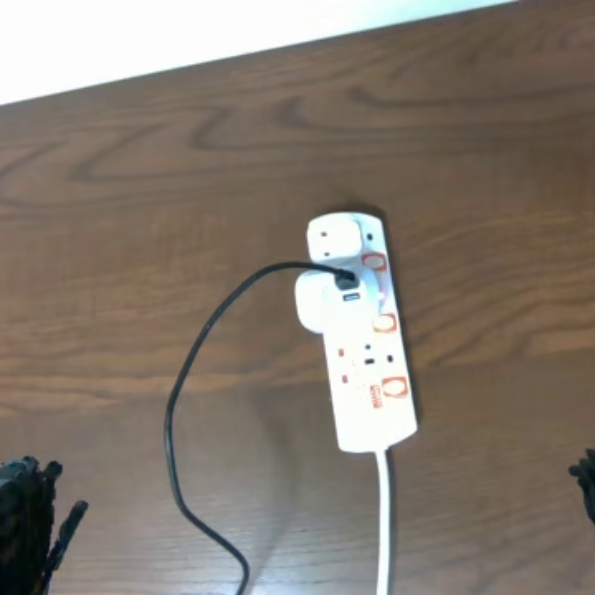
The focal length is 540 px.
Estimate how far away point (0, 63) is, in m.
0.553
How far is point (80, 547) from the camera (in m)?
0.477
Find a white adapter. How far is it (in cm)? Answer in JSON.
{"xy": [346, 313], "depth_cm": 42.9}
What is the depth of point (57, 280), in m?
0.545
